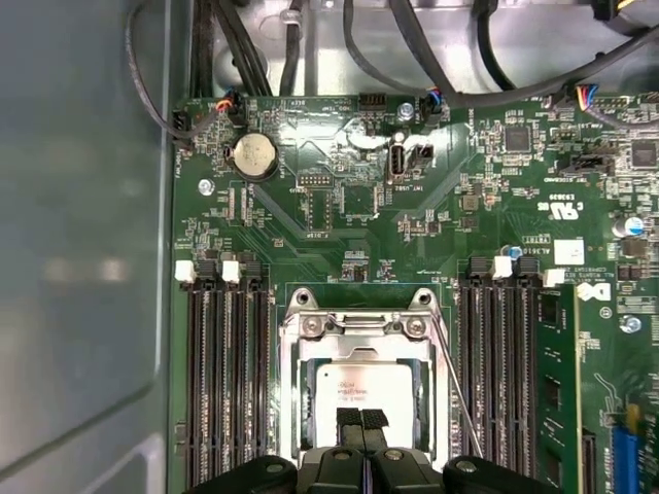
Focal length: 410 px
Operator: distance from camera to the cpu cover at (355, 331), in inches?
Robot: 7.1 inches
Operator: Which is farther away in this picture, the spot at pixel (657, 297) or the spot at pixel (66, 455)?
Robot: the spot at pixel (657, 297)
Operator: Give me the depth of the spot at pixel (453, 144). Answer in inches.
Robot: 7.5 inches
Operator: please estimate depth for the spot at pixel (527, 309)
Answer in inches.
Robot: 7.1 inches
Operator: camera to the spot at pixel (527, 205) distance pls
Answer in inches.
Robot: 7.4 inches
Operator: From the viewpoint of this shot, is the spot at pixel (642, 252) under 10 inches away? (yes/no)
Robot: yes
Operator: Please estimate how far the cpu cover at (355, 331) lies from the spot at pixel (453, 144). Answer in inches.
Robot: 3.9 inches
